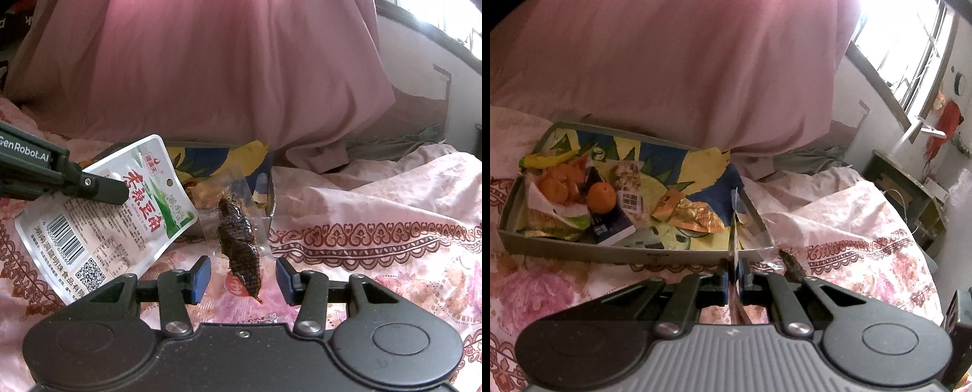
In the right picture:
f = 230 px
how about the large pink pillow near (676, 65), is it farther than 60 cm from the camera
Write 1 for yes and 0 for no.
0

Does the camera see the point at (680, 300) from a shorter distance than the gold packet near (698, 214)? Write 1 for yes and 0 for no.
1

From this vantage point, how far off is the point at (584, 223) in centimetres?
19.0 cm.

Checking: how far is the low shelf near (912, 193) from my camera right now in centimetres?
76.4 cm.

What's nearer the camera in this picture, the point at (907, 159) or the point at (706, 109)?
The point at (706, 109).

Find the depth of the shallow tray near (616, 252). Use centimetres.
20.4 cm.

